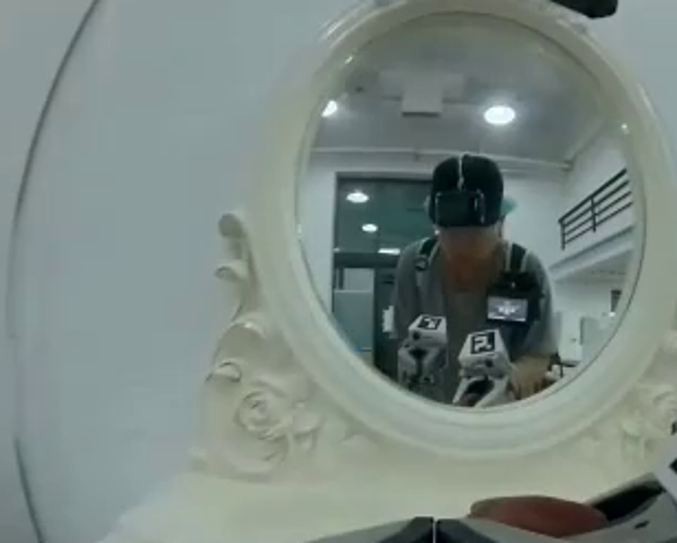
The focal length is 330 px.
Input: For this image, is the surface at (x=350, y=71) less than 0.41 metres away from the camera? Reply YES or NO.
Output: NO
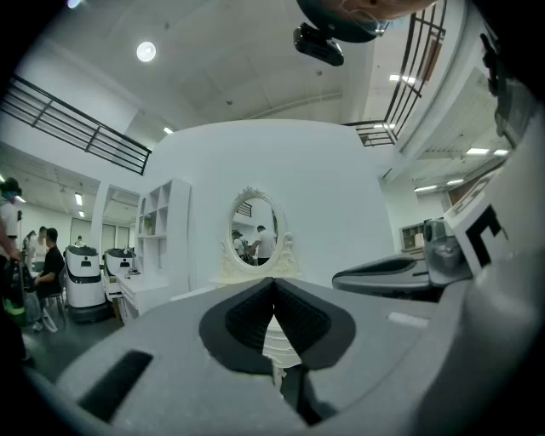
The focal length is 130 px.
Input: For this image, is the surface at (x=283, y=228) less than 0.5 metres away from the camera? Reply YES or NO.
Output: NO
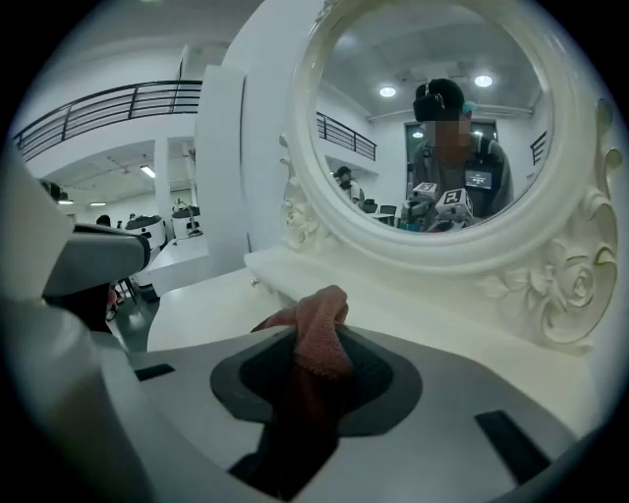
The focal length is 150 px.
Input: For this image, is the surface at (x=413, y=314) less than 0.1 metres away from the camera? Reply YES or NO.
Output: NO
